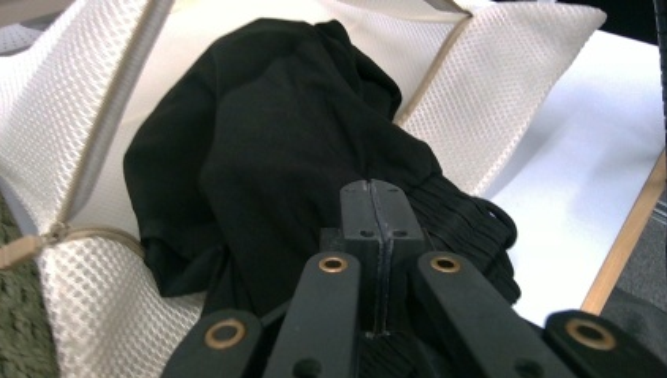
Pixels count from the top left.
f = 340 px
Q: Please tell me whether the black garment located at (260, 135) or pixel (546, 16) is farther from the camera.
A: pixel (546, 16)
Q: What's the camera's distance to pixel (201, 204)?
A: 194 mm
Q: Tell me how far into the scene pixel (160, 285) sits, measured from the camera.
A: 171 mm
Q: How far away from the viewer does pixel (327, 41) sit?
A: 206 mm
